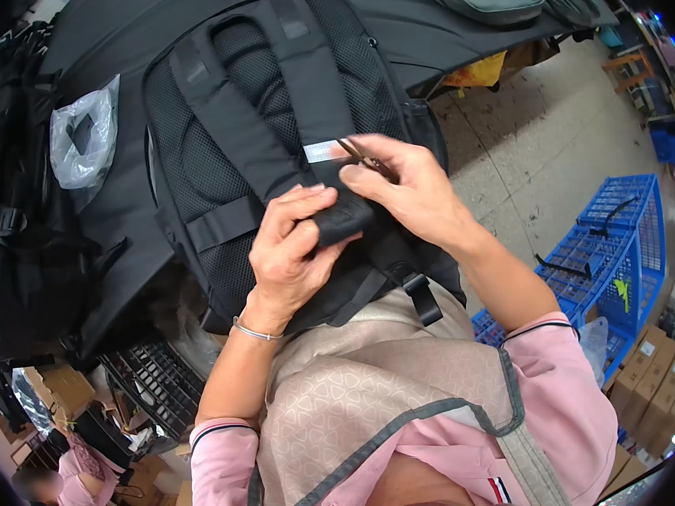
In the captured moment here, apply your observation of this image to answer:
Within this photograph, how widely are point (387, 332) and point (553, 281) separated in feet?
4.055

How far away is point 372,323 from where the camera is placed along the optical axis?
34.1 cm

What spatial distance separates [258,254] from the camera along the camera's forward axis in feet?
0.696

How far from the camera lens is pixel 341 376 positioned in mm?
209

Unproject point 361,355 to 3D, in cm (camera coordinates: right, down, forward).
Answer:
(2.8, 11.8, 28.5)

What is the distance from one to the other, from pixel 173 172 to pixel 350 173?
207 mm

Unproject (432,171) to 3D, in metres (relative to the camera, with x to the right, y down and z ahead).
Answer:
(0.078, -0.067, 0.196)

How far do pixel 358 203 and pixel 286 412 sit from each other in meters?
0.203

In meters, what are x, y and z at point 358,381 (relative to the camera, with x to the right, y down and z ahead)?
(0.018, 0.108, 0.200)

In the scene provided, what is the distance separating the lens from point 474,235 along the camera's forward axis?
0.200 m

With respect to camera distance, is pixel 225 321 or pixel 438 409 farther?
pixel 225 321

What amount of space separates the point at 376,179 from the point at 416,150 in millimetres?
42

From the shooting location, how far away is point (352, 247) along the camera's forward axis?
0.315 metres

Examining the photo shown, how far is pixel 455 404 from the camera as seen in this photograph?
149 millimetres

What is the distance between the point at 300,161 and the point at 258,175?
0.056m

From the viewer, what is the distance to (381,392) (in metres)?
0.187

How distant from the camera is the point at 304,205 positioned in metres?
0.211

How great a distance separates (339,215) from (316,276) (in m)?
0.063

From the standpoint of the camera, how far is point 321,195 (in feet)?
0.711
